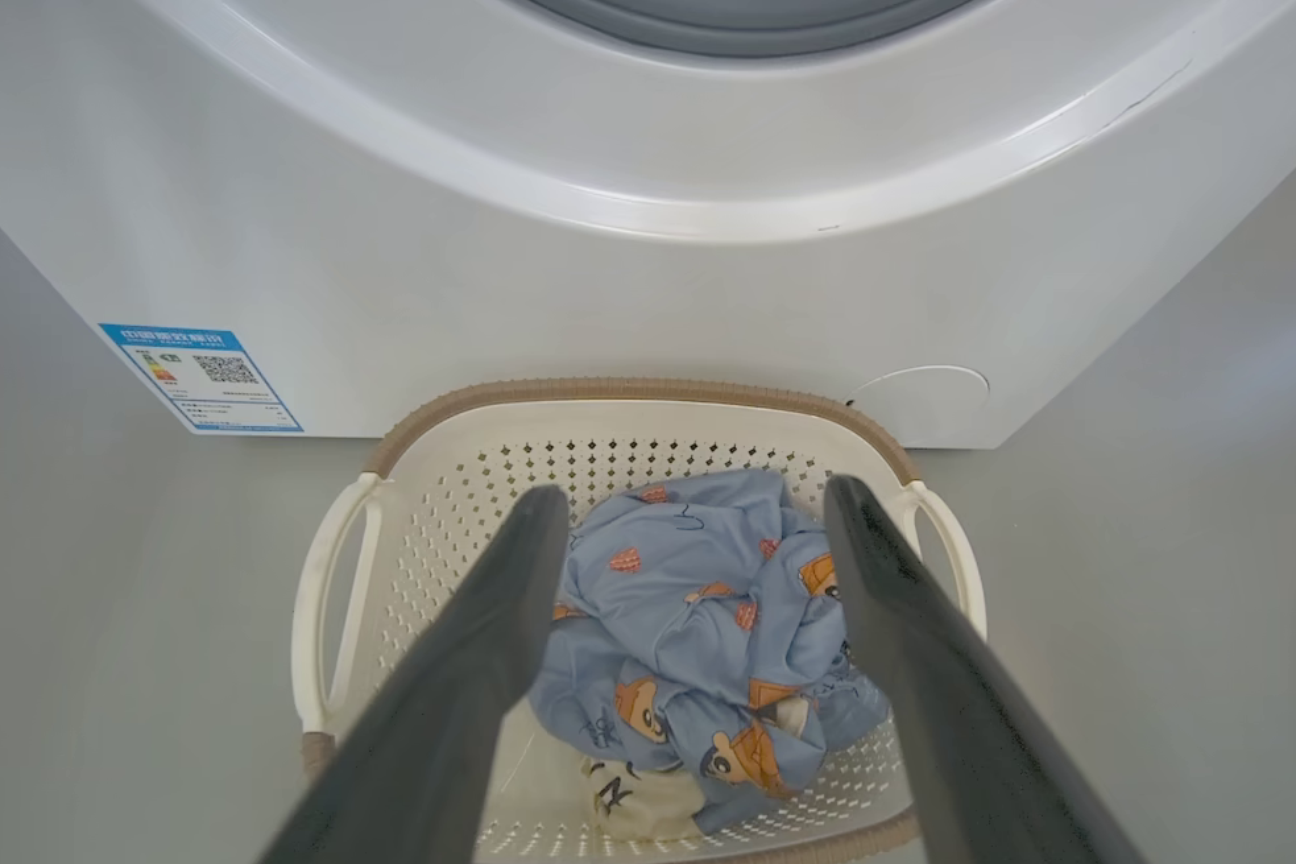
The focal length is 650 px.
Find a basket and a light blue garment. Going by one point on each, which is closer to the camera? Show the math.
Basket: at (595, 435), depth ≈ 36.8 cm
Light blue garment: at (695, 633), depth ≈ 32.2 cm
Compare the depths: 32.2 < 36.8
Answer: light blue garment
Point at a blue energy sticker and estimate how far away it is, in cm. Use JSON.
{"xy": [197, 367], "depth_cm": 33.9}
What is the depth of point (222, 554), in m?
0.38
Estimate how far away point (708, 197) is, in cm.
29.2
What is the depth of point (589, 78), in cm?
24.3
